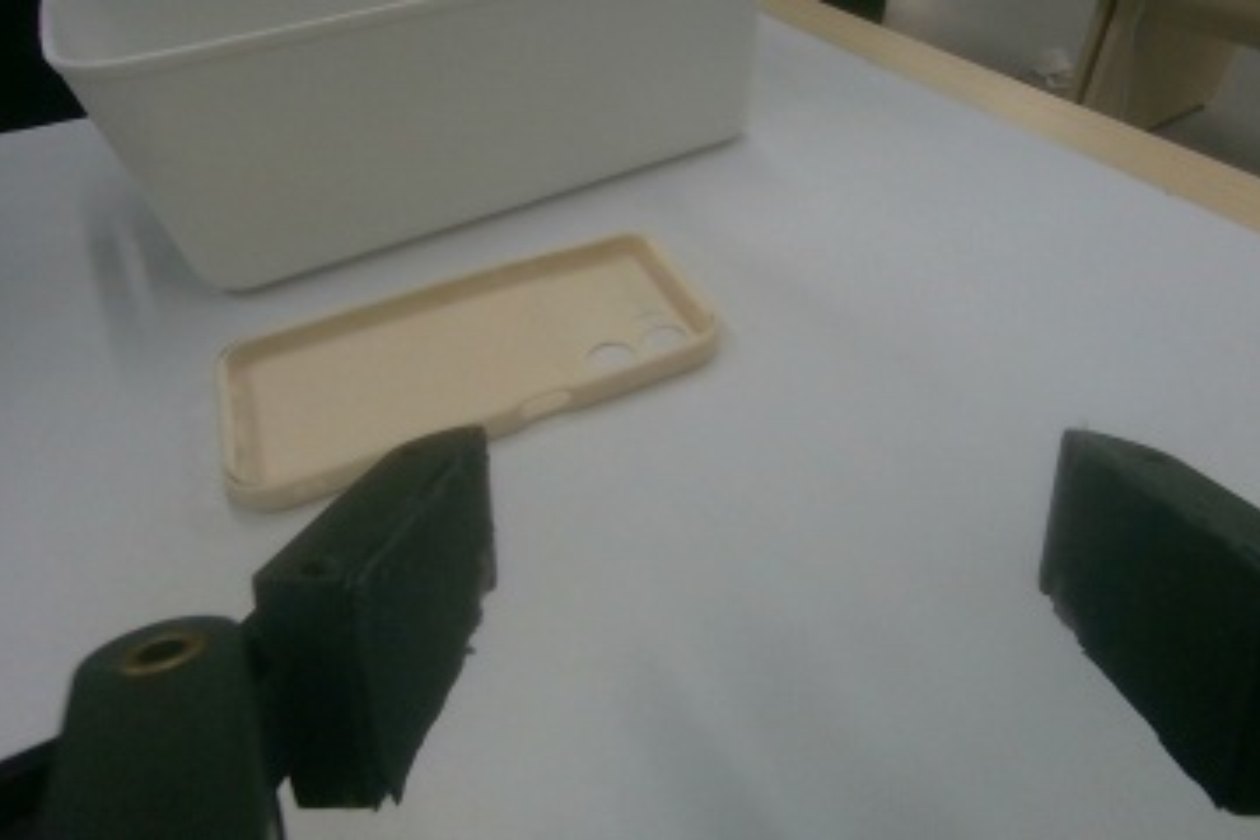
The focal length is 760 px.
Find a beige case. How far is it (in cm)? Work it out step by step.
Pixel: (526, 341)
Opposite edges: (225, 437), (684, 284)
Size in pixels = sqrt((684 - 225)**2 + (437 - 284)**2) = 484 px
Actual size ~ 16.6 cm
Distance from the camera = focal length * actual size / size in pixels = 760 * 16.6 / 484 = 26.1 cm
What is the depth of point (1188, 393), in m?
0.26
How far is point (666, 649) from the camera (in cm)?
19.7
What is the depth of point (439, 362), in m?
0.27
